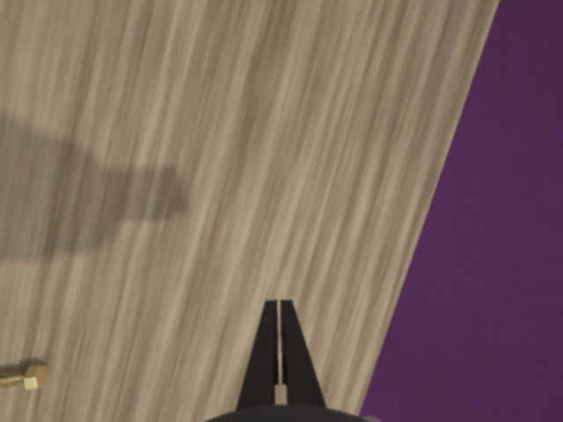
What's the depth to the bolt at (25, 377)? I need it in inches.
Estimated at 7.2 in.

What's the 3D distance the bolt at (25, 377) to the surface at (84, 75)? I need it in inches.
They're about 7.1 in apart.

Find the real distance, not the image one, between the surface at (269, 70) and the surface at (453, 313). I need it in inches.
I'd say 20.5 in.

